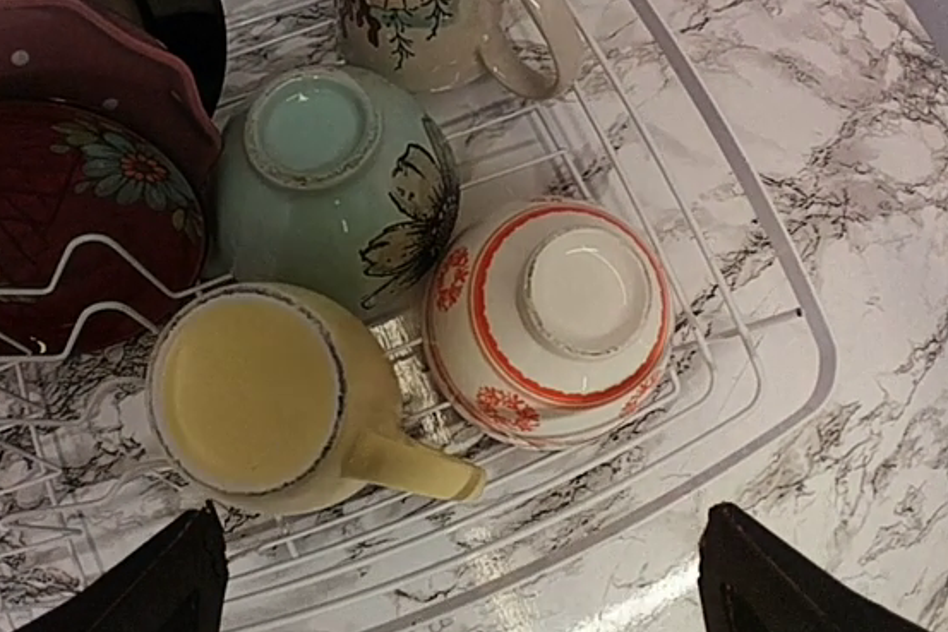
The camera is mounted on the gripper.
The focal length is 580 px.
Operator: If the pink dotted plate located at [50, 40] were knocked straight sideways toward the closer of the photo's left and right edges, which edge would it head for, left or right?
Robot: Left.
Operator: After a vertical flip of this frame, where would the dark-red flowered plate located at [16, 220] appear: right or left?
Robot: Left.
